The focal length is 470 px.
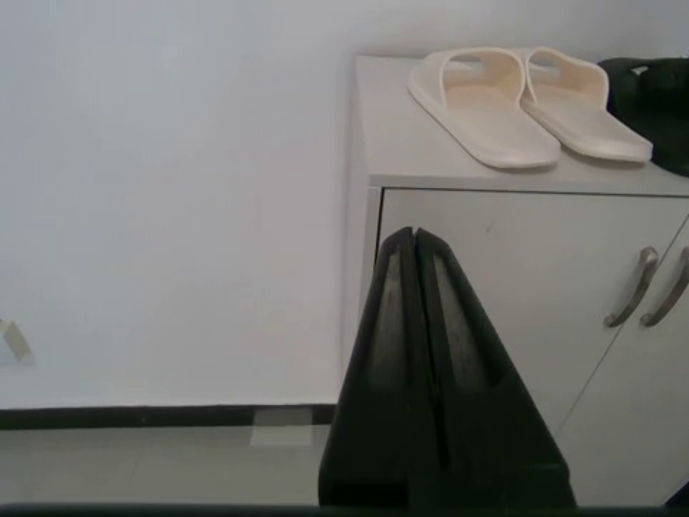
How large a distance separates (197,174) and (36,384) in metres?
0.564

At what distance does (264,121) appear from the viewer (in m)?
0.610

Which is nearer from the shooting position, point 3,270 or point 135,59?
point 135,59

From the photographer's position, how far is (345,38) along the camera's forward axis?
556 millimetres

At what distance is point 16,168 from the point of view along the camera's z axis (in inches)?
25.16

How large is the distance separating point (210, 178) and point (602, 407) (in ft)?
1.916

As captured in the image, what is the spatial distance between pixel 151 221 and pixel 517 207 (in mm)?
534

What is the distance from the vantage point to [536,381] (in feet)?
1.636

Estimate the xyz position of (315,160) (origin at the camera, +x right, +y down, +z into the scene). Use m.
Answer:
(-0.039, -0.133, 0.641)

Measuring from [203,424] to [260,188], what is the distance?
568 mm

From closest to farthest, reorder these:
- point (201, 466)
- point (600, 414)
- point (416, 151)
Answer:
point (416, 151), point (600, 414), point (201, 466)

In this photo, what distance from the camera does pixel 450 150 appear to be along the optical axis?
14.21 inches

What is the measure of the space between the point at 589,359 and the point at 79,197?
68.0cm

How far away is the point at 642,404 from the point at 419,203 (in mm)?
427

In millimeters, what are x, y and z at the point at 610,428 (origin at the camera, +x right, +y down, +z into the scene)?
(344, 220, 573)

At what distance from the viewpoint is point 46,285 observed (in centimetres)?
75.4

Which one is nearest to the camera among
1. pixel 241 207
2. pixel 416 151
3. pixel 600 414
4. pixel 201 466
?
pixel 416 151

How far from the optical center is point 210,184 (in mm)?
659

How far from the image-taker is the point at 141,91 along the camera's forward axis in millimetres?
585

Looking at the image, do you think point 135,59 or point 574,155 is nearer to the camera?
point 574,155

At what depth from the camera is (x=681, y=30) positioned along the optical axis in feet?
1.858

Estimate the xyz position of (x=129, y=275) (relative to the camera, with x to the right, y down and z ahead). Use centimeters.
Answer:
(-33.2, 2.6, 74.8)

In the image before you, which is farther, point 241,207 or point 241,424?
point 241,424
